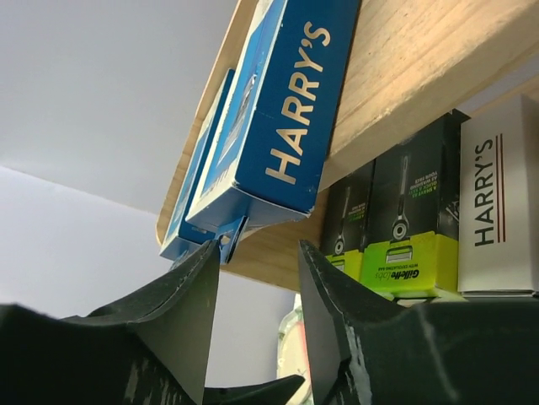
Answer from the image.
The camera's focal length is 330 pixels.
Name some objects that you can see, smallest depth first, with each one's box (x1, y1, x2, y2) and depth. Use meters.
blue Harry's box: [188, 0, 360, 240]; 0.124 m
white Harry's box: [459, 96, 539, 297]; 0.243 m
blue Harry's box: [160, 69, 233, 260]; 0.278 m
black and green Gillette box: [360, 111, 467, 298]; 0.298 m
black and green Gillette box: [321, 161, 375, 281]; 0.414 m

